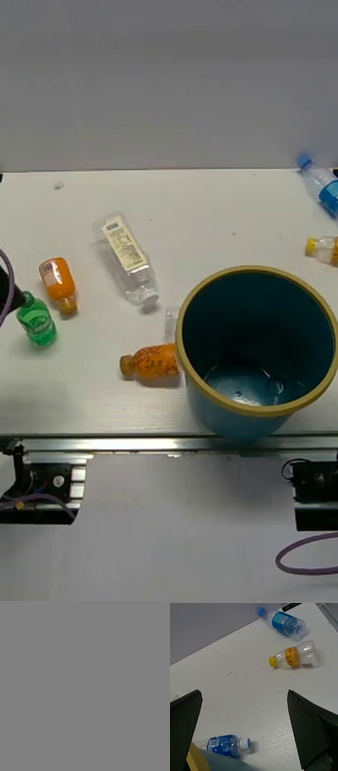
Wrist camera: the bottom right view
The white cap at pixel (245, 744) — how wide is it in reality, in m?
0.03 meters or so.
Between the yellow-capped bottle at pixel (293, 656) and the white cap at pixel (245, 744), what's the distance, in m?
About 0.28 meters apart.
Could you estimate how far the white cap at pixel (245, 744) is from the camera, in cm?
The depth is 41 centimeters.
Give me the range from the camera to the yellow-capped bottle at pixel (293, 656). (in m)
Depth: 0.46 meters.
